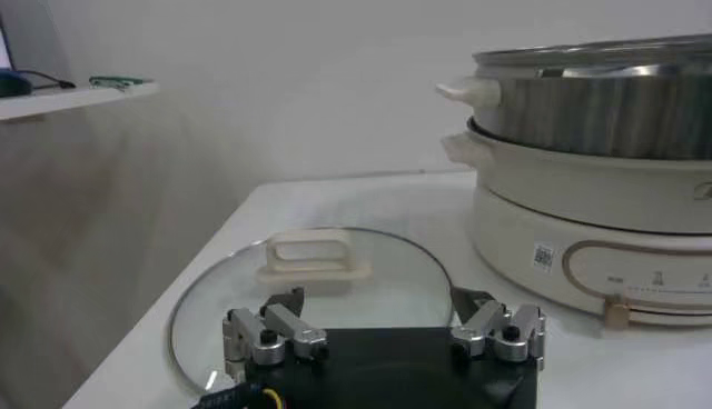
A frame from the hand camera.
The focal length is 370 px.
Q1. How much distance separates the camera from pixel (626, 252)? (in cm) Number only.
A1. 27.3

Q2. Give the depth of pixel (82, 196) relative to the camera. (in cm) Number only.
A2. 78.3

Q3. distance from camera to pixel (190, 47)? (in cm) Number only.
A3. 65.3

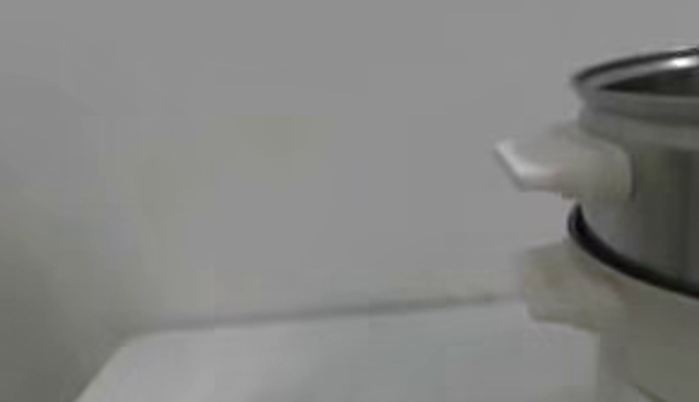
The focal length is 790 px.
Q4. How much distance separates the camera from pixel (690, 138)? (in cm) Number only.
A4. 27.3

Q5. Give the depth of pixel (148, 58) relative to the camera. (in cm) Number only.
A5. 67.7

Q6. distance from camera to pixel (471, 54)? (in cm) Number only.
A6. 66.0

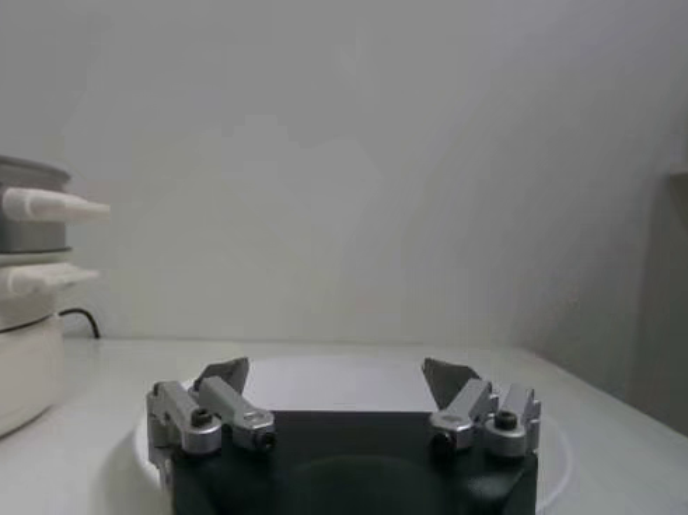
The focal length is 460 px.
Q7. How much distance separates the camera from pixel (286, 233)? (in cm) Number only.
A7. 69.9

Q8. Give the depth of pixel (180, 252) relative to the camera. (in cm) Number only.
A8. 68.8

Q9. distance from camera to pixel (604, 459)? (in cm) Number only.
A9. 37.1

